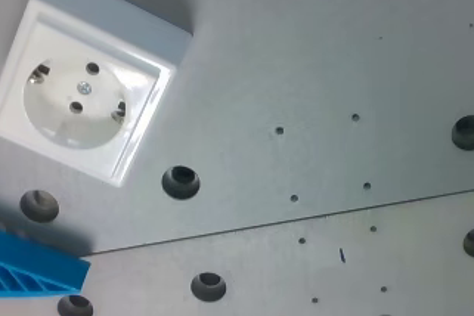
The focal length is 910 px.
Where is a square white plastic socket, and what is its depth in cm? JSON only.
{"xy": [92, 65], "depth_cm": 37.0}
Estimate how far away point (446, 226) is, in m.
0.445
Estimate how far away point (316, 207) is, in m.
0.438
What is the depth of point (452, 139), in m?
0.424
